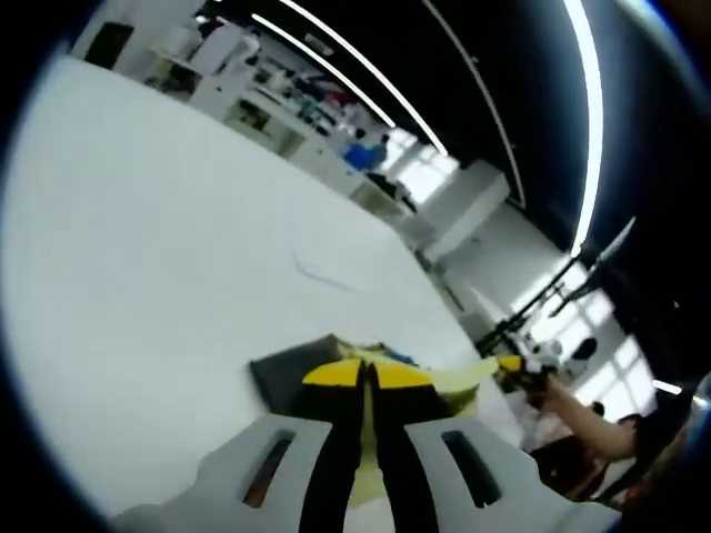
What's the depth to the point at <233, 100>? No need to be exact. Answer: 137cm.
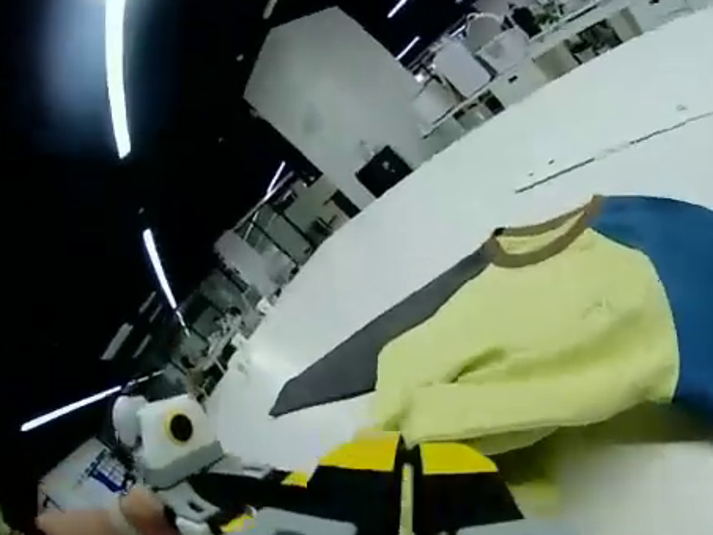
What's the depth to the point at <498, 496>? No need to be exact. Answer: 7cm.
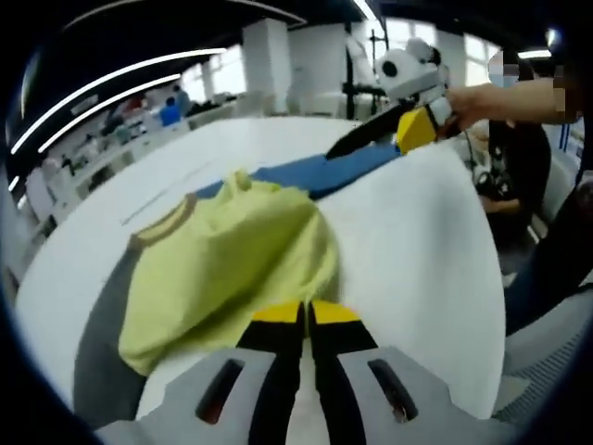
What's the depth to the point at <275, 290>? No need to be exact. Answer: 14cm.
